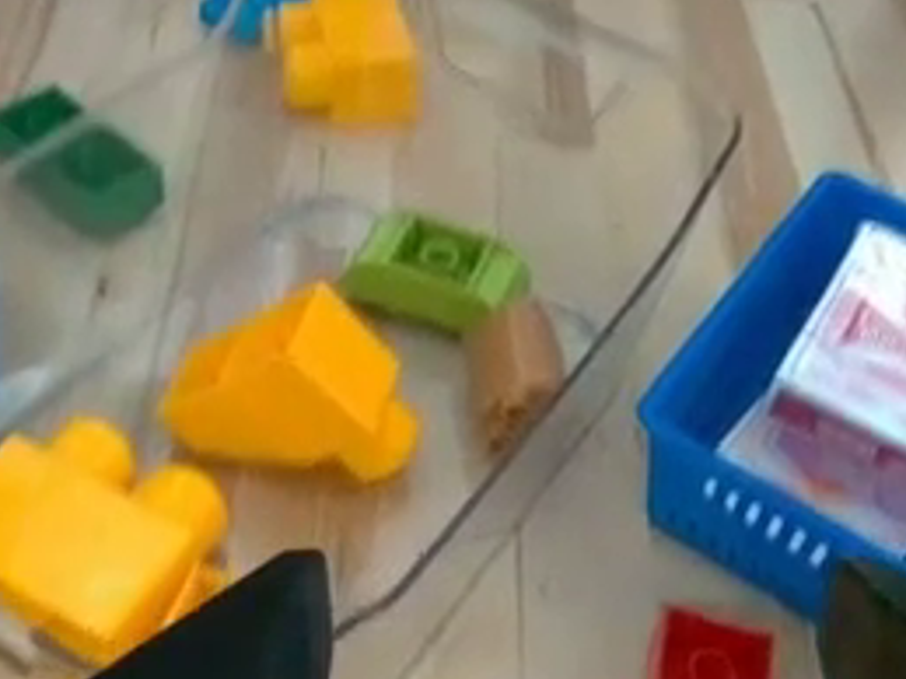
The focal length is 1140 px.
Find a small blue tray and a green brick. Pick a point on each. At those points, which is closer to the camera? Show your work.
Small blue tray: at (753, 530), depth ≈ 33.5 cm
Green brick: at (435, 274), depth ≈ 39.4 cm
Compare the depths: 33.5 < 39.4
Closer: small blue tray
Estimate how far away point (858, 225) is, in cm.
41.2
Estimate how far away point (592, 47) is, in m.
0.546
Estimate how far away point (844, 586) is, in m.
0.101
